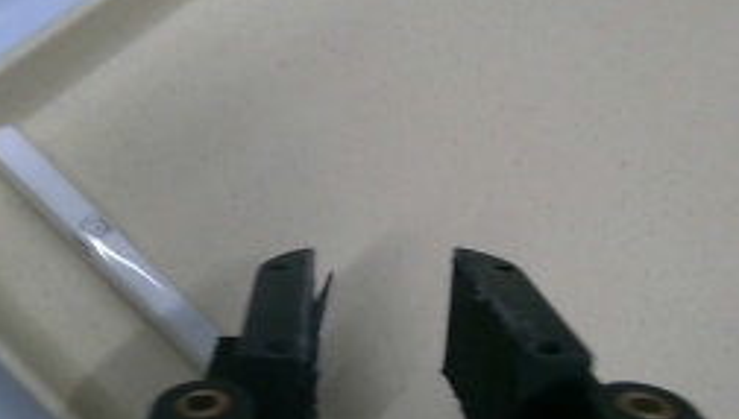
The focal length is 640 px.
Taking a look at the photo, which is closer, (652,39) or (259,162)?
(259,162)

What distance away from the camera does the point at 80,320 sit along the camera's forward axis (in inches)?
4.74

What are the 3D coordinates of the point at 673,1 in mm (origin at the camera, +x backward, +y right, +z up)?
(-188, 84, 58)

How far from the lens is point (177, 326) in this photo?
0.12m

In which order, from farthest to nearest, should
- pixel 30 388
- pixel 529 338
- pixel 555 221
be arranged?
pixel 555 221 → pixel 30 388 → pixel 529 338

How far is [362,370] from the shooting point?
12.9cm

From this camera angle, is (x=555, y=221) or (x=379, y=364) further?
(x=555, y=221)

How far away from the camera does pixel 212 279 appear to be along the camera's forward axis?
0.13 meters

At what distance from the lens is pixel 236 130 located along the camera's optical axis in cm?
14.5

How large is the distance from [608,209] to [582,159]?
1.4 cm

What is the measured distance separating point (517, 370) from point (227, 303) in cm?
7.2

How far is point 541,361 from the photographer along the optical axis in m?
0.07

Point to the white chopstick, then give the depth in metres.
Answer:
[133,271], 0.126 metres

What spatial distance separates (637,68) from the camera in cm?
17.6

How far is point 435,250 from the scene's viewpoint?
0.14 meters

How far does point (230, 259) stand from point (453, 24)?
85 mm

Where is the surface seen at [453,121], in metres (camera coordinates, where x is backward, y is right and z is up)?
(-0.157, 0.020, 0.021)

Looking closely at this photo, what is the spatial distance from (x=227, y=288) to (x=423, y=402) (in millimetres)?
47
